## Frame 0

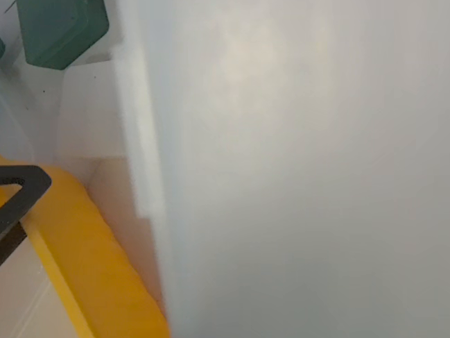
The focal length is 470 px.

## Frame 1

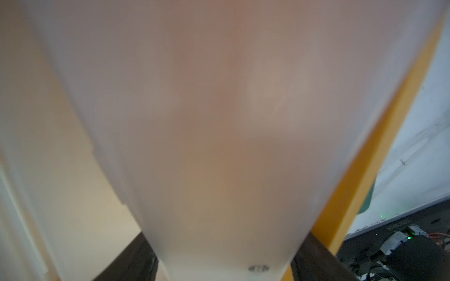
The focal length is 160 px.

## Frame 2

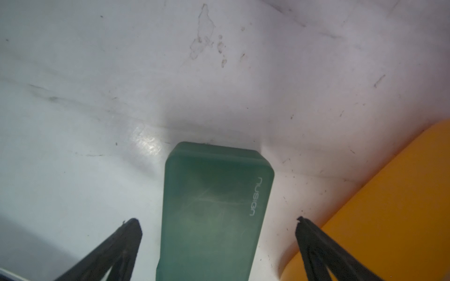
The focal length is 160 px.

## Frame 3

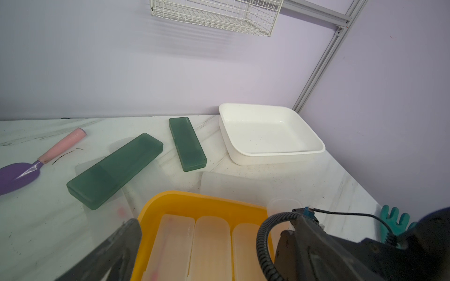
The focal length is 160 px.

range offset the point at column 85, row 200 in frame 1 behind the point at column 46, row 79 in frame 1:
2.6 cm
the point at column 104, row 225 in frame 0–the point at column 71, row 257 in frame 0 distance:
5.6 cm
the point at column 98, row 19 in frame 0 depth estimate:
43.6 cm
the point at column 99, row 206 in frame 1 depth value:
12.4 cm
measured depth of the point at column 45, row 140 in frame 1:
10.1 cm
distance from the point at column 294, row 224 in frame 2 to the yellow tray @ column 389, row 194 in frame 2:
7.1 cm
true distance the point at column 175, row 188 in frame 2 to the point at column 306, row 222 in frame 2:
8.0 cm
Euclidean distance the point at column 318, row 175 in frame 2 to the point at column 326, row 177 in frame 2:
0.7 cm
